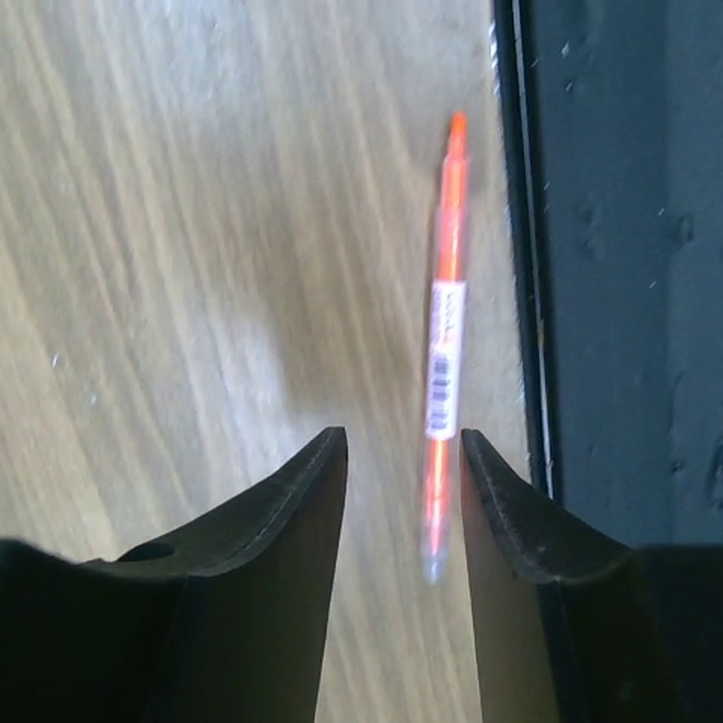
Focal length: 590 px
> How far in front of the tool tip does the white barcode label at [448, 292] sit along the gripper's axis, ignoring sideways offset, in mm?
46 millimeters.
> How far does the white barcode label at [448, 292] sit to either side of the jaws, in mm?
12 millimeters right.
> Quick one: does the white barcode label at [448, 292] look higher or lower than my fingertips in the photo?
Higher.
